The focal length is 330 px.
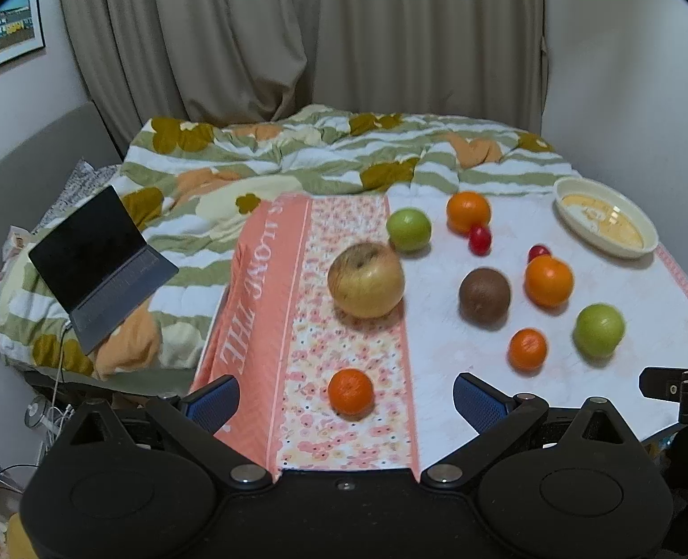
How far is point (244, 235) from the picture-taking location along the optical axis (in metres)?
0.416

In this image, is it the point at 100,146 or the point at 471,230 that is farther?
the point at 100,146

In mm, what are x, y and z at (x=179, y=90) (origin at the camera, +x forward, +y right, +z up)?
(1192, -733, 860)

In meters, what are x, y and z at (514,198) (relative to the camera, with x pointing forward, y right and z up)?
(0.474, 0.271, 0.134)

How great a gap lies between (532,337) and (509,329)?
0.146ft

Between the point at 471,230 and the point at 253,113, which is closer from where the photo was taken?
the point at 471,230

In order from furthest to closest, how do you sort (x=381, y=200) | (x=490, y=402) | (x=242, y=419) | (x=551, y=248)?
(x=381, y=200) > (x=551, y=248) > (x=242, y=419) > (x=490, y=402)

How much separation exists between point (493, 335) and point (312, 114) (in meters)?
1.255

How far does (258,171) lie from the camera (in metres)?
0.965

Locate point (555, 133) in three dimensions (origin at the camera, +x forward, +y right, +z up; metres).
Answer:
(1.176, 0.944, 0.676)

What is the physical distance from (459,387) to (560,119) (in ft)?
5.037

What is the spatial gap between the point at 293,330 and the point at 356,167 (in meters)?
0.715

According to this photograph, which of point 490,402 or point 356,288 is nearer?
point 490,402

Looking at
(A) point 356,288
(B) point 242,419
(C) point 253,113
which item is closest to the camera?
(B) point 242,419

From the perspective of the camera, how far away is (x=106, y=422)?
6.8 cm

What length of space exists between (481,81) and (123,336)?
5.635 feet

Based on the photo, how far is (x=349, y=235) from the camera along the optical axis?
16.52 inches

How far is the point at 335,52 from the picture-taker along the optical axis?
1.207m

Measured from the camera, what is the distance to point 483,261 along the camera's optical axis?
372mm

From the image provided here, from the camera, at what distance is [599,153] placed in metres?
0.921

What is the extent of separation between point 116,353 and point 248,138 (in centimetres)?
81.5

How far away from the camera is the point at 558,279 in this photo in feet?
0.953

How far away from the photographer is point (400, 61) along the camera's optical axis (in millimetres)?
1258
